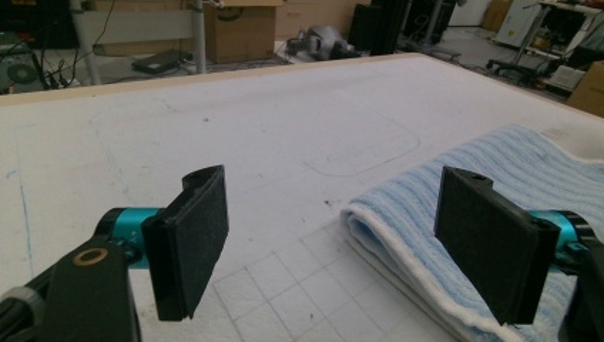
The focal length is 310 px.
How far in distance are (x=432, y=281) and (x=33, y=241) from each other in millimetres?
217

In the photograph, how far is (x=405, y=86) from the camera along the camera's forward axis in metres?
0.472

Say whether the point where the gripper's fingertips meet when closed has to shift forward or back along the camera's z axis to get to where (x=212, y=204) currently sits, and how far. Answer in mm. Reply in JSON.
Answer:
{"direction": "back", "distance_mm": 26}

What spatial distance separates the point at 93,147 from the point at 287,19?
275.5 centimetres

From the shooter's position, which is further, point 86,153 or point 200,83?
point 200,83

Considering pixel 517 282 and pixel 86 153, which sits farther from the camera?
pixel 86 153

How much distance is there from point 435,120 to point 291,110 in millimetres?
178

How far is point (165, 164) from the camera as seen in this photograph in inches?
9.47

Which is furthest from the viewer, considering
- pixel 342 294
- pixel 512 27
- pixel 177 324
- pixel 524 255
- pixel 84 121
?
pixel 512 27

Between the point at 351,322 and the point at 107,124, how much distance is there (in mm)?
262

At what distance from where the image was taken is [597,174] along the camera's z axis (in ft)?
1.002

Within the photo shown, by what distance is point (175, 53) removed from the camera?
7.198 feet

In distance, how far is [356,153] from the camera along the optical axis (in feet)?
0.957

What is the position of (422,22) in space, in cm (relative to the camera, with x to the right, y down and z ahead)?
(130.7, -162.1, 334.4)

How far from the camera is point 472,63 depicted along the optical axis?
10.275 ft

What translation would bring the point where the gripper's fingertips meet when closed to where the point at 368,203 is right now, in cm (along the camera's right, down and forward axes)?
(3.2, 1.3, 8.1)

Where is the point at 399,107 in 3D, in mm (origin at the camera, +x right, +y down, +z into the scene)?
(125, -82, 398)

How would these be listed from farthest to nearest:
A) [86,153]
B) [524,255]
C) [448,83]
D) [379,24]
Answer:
[379,24]
[448,83]
[86,153]
[524,255]

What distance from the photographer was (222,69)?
2213mm

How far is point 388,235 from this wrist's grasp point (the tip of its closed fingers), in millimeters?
77

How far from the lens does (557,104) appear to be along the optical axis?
19.64 inches

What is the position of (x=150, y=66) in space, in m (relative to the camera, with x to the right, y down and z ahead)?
(-0.995, -0.687, 2.014)

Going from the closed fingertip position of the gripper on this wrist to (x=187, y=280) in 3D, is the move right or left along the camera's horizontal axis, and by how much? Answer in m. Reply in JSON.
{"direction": "left", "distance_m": 0.036}

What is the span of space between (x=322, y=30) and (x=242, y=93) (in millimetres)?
2357

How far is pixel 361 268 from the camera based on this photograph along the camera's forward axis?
0.183 metres

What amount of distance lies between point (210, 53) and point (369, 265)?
2.415m
